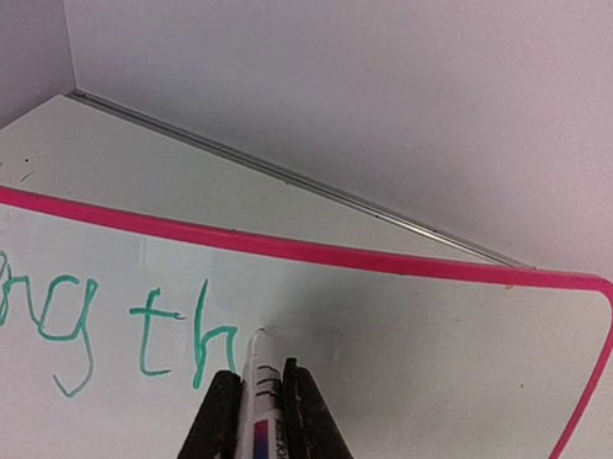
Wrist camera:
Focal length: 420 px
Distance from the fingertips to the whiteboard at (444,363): 8.3 cm.
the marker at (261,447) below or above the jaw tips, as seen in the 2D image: Below.
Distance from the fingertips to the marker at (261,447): 3.2 cm.
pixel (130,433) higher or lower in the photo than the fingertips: Lower.
